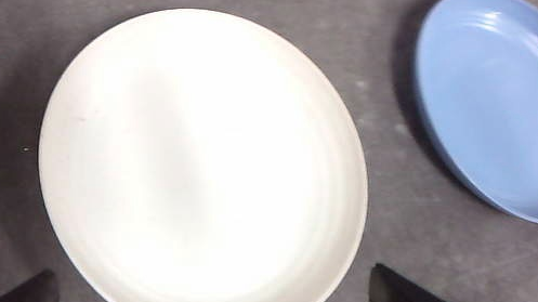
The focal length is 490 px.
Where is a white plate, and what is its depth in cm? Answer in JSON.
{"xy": [201, 163], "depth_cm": 31.6}
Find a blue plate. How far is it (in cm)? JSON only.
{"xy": [500, 97], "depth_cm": 41.3}
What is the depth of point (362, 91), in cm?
37.5
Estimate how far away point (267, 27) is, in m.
0.365
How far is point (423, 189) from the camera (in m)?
0.367
